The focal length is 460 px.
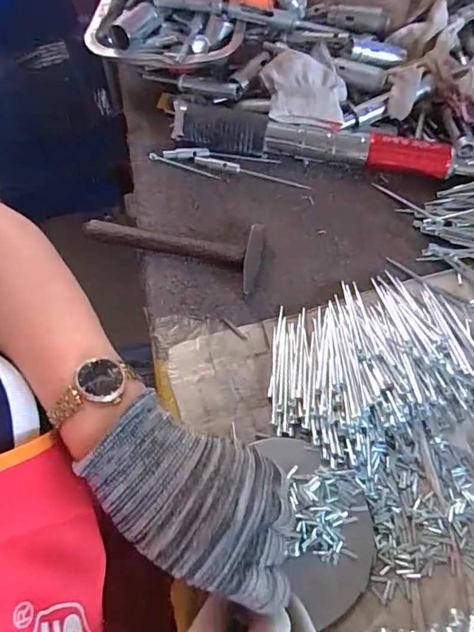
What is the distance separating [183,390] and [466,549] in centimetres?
24.3

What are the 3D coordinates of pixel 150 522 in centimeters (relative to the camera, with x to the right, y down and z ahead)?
(-4.5, 10.7, 24.5)

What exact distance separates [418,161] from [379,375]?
0.797 feet

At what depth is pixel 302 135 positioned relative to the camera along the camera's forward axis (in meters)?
0.482

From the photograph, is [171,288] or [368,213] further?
[368,213]

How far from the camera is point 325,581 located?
0.328 m

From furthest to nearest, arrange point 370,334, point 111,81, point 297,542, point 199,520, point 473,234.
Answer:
1. point 111,81
2. point 473,234
3. point 370,334
4. point 297,542
5. point 199,520

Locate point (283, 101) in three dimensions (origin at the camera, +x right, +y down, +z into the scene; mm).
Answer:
(49, -226, 474)

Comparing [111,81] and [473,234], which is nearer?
[473,234]

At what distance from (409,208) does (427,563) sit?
327 millimetres

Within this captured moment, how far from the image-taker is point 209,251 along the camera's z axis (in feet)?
1.453

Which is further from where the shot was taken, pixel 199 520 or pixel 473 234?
pixel 473 234

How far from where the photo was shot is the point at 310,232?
46.8 cm

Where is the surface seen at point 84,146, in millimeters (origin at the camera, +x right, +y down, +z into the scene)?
(-299, -333, 886)

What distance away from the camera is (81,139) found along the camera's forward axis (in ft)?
2.882

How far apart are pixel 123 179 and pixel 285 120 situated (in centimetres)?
53.6

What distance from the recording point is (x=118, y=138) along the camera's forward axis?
2.887ft

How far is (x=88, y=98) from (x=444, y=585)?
0.879m

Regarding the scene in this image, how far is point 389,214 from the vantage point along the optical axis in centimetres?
48.1

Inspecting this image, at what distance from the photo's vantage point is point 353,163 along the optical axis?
49.0cm

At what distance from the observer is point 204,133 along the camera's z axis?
48.3 cm

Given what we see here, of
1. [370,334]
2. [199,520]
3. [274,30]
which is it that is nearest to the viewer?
[199,520]

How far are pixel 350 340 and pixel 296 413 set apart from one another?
0.267ft
